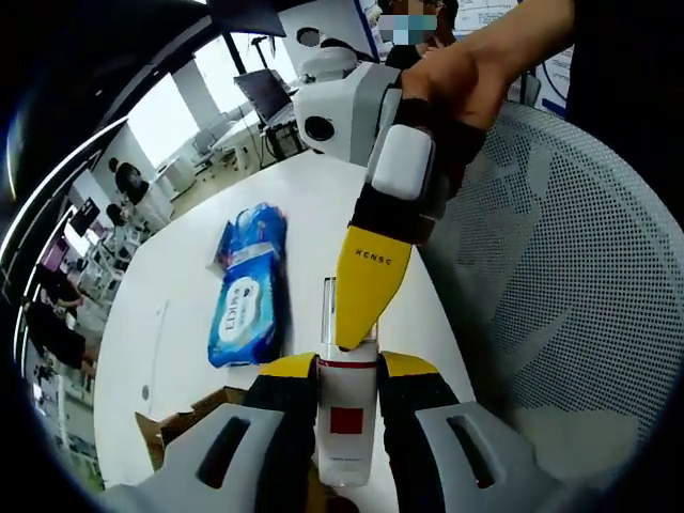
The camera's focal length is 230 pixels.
I want to know how far the spot at pixel (x=187, y=202) is from the spot at pixel (x=336, y=131). Answer in cm. Digits only. Answer: 441.3
What's the camera's distance to the spot at pixel (x=435, y=379) in cm? Digits only. Answer: 7.6
Less than 6 cm between the lens and the spot at pixel (x=336, y=131)? Answer: Nope
I want the one farther from the camera, the spot at pixel (x=180, y=188) or the spot at pixel (x=482, y=118). Answer: spot at pixel (x=180, y=188)
Is the spot at pixel (x=454, y=304) more remote from the camera than the spot at pixel (x=187, y=202)? Answer: Nope
What's the distance between the spot at pixel (x=180, y=188) and the spot at pixel (x=496, y=115) in cm? Digits only. Answer: 509.5
Guess how far the spot at pixel (x=496, y=115) is from the lens. Answer in cm. Digits only. Answer: 11.5
